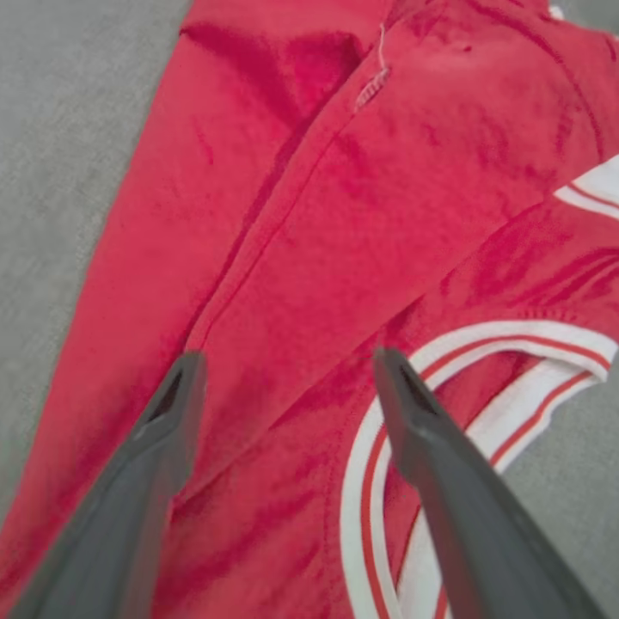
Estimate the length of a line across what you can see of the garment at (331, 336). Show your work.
Actual span: about 21.8 cm
Edge pixels: (96, 251), (546, 415)
Apparent span = sqrt((546 - 96)^2 + (415 - 251)^2) = 479 px
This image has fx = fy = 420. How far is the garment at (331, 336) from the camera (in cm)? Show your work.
Depth = focal length * actual span / apparent span = 420 * 21.8 / 479 = 19.1 cm
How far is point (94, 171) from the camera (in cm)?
21.0
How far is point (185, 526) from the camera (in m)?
0.162
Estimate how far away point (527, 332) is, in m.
0.198
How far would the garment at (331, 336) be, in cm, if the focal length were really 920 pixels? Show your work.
Depth = focal length * actual span / apparent span = 920 * 21.8 / 479 = 41.9 cm
